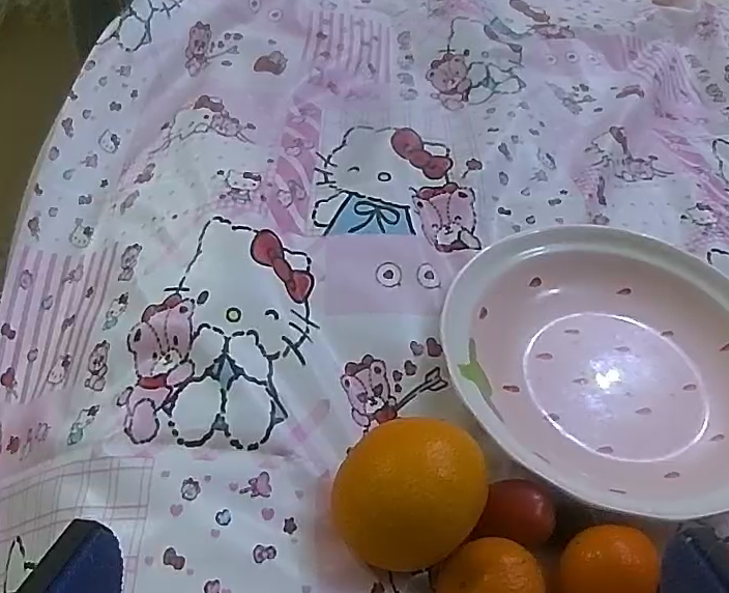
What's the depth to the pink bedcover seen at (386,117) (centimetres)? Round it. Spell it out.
Forty-eight centimetres
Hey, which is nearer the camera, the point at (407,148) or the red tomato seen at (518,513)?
The red tomato seen at (518,513)
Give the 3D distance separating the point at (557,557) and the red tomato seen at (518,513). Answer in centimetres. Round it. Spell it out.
Three centimetres
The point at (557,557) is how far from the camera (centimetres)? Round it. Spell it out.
Twenty-four centimetres
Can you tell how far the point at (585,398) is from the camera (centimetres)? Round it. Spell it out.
Thirty-one centimetres
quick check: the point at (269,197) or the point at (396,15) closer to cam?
The point at (269,197)
